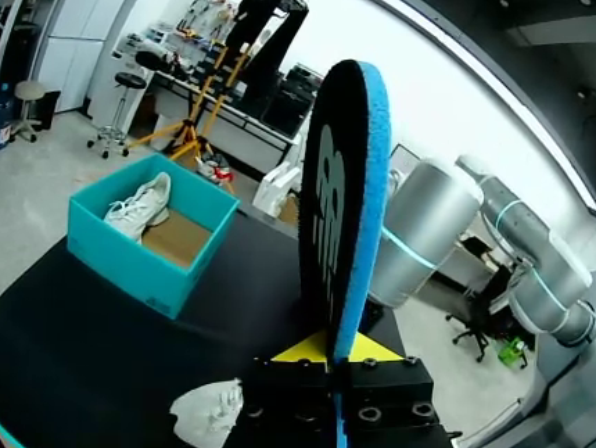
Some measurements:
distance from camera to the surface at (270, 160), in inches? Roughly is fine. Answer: 129 inches
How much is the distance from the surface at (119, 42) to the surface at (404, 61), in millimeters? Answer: 3157 millimeters
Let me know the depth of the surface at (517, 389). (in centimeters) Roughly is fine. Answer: 224 centimeters
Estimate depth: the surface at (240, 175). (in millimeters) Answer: 3283 millimeters
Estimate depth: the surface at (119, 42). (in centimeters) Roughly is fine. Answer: 230 centimeters
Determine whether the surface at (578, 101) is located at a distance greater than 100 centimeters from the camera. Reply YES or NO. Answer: YES
